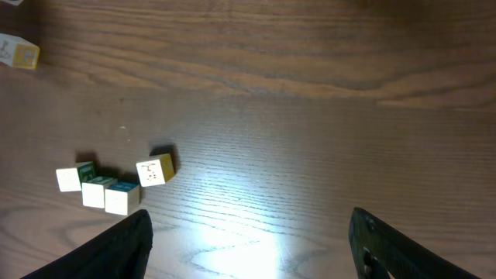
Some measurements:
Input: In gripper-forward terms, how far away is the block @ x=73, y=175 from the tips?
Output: 188 millimetres.
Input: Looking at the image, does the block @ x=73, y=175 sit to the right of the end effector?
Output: No.
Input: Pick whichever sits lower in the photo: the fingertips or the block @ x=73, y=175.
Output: The fingertips.
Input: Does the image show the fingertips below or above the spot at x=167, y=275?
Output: Above.
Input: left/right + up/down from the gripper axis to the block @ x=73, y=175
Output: Left by 215 millimetres / down by 99 millimetres.
